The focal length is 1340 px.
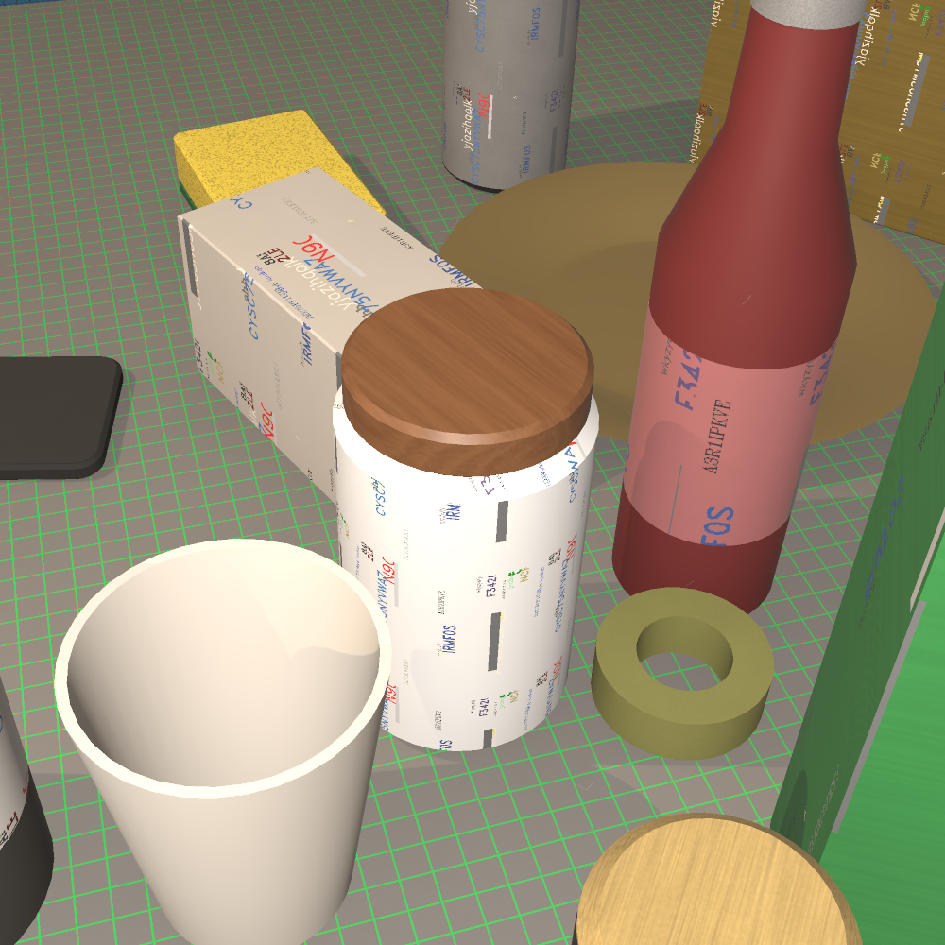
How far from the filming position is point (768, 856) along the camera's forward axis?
25.7 centimetres

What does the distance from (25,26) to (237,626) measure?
57.9 centimetres

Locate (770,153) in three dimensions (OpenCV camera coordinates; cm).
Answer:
(8.2, -8.8, 36.9)

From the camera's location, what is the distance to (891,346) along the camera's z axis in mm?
581

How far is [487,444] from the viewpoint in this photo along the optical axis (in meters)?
0.345

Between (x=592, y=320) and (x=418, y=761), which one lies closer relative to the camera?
(x=418, y=761)

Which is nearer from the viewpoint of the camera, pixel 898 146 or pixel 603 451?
pixel 603 451

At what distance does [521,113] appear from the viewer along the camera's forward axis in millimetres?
658

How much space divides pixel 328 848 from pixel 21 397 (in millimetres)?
277

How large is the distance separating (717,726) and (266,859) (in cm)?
15.8

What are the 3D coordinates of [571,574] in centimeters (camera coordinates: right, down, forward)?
(2.9, 3.0, 39.9)

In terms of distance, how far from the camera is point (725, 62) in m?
0.673

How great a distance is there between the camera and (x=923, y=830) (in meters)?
0.286

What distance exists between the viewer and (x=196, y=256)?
52.6 cm

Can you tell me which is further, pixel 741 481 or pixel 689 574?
pixel 689 574

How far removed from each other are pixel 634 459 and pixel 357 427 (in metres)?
0.127

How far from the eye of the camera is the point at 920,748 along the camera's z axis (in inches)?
10.61
